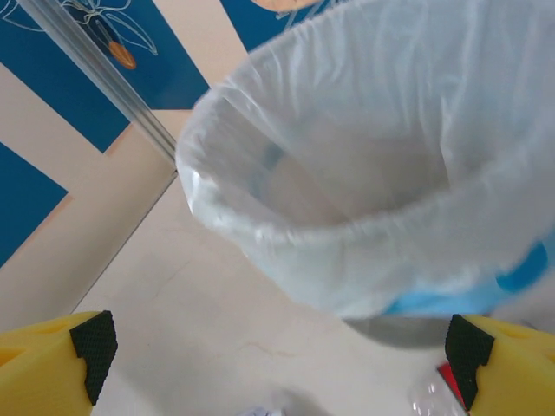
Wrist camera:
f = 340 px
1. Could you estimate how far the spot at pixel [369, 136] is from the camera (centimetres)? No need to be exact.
approx. 39 centimetres
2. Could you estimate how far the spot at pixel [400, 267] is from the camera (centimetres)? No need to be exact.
approx. 17 centimetres
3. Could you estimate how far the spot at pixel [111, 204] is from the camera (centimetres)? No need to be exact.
approx. 78 centimetres
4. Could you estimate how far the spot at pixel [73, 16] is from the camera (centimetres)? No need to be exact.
approx. 62 centimetres
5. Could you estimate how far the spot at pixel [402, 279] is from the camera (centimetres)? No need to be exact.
approx. 18 centimetres
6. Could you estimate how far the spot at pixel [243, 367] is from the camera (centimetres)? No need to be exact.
approx. 45 centimetres
